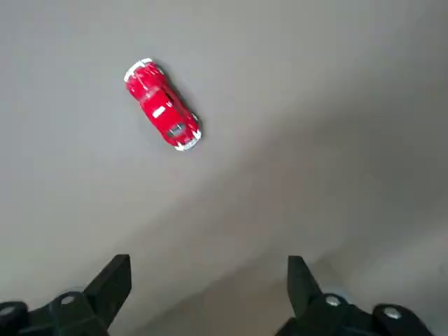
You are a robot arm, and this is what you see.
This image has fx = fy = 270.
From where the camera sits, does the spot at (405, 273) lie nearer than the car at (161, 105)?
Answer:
no
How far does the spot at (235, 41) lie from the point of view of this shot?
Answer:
About 31.6 centimeters.
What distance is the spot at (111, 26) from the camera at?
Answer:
The depth is 32.3 centimeters.
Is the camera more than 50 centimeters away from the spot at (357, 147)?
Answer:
no
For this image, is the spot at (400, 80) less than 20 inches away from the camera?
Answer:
yes
